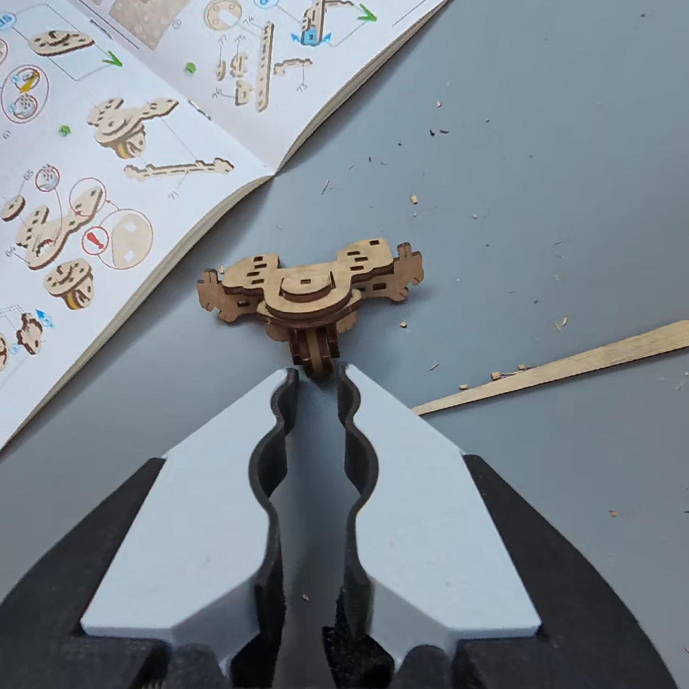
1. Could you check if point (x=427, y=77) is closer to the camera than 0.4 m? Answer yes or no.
Yes
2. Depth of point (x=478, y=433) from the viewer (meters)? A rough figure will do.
Around 0.15 m
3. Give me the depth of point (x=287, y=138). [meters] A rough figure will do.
Around 0.18 m
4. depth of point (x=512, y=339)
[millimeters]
Around 160 mm
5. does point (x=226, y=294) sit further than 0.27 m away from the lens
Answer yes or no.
No
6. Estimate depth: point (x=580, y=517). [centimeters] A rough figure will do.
Around 14 cm
